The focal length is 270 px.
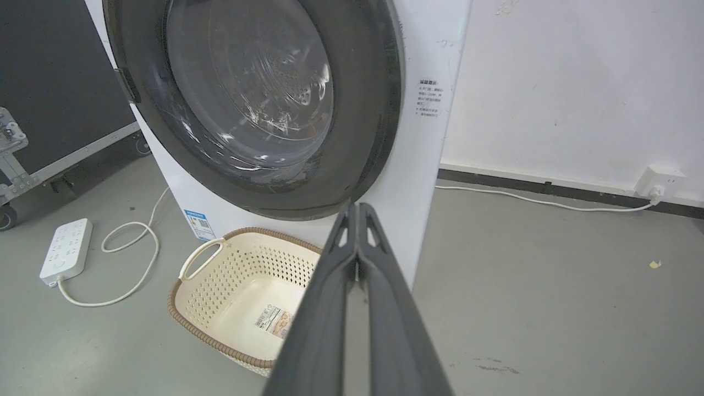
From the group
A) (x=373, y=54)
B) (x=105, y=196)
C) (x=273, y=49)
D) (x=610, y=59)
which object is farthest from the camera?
(x=105, y=196)

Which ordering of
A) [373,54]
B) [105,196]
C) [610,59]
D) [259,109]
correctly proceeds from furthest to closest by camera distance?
[105,196] → [610,59] → [259,109] → [373,54]

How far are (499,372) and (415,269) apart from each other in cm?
25.4

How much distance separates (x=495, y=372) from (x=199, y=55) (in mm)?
800

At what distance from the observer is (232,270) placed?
63.5cm

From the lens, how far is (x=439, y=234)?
0.804m

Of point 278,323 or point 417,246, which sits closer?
point 417,246

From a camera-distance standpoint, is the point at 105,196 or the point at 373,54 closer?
the point at 373,54

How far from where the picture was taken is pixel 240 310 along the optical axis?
622 mm

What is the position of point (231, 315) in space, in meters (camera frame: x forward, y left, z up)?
(0.611, 0.271, -0.276)

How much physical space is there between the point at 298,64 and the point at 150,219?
807mm

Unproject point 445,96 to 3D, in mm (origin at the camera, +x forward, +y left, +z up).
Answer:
(341, -121, 126)

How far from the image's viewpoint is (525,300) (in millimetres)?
628

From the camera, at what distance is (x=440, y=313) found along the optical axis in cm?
61.5

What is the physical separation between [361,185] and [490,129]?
2.171ft

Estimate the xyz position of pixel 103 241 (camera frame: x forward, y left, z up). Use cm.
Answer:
(82.1, 77.4, -14.4)

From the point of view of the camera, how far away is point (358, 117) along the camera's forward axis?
35.7cm

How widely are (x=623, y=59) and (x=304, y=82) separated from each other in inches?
32.51

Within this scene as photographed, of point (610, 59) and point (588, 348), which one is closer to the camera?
point (588, 348)

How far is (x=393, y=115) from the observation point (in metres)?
0.326

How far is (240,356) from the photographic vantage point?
40.5 centimetres

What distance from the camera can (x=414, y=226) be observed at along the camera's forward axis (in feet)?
1.587

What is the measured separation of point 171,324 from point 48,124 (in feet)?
2.742
